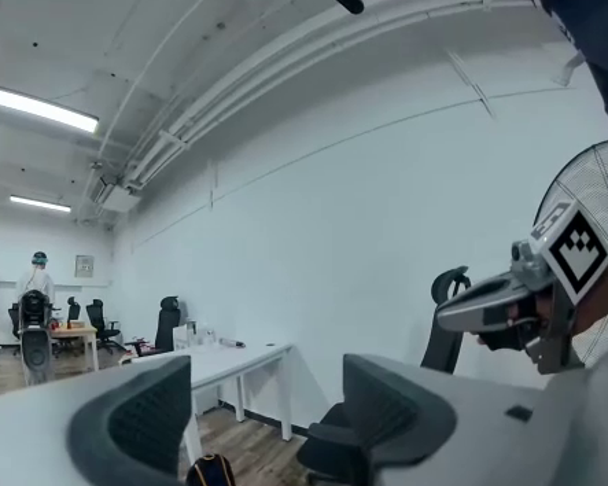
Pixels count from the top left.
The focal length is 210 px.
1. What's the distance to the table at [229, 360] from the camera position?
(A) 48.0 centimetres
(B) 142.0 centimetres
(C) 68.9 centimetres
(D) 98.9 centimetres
D
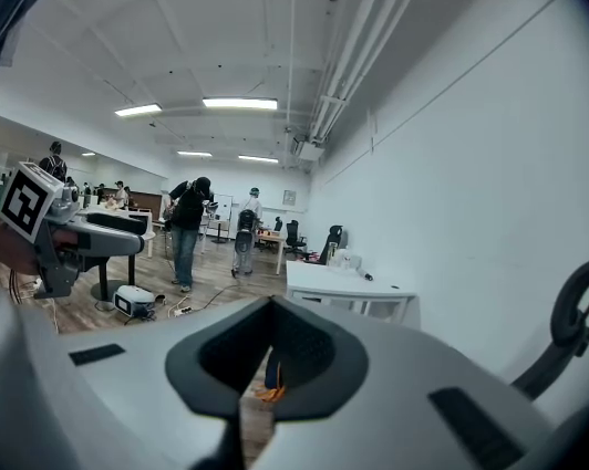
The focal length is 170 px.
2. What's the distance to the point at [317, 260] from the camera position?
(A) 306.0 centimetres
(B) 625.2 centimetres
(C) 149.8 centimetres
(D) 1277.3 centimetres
A
